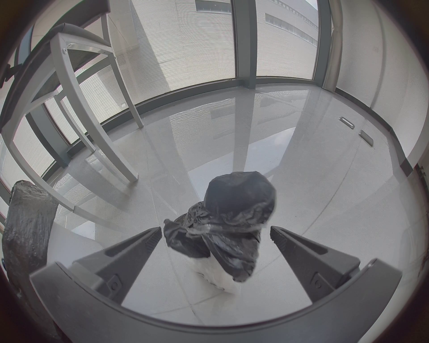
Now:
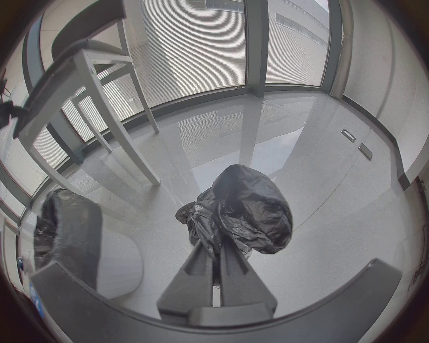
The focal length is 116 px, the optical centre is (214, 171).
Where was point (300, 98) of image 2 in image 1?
[293, 90]
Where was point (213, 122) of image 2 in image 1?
[203, 113]
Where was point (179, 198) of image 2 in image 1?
[162, 196]
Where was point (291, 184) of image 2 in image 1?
[296, 171]
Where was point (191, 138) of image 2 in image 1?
[179, 130]
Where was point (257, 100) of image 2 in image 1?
[249, 92]
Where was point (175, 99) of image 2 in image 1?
[163, 93]
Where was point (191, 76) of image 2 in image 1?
[179, 71]
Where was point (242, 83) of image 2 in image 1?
[233, 76]
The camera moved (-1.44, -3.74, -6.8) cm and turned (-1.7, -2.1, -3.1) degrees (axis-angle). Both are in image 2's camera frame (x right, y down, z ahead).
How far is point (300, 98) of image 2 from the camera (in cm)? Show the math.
Match in image 1: (293, 90)
Lens distortion: too large to triangulate
Estimated depth ≈ 82.8 cm
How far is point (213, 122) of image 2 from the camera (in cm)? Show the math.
Match in image 1: (203, 113)
Lens distortion: small
Corrected for the turn = (203, 113) rotated by (1.7, 2.1, 3.1) degrees = (210, 108)
Shift in y = 108 − 122 = -14 px
Pixels from centre = 108 − 171 = -63 px
Depth = (focal length × move down − pixels from centre × move ahead) / shift = (116 × (-3.74) − (-63) × (-6.8)) / (-14) = (-433.84 − 428.4) / (-14) = -862.24 / (-14) = 61.6 cm
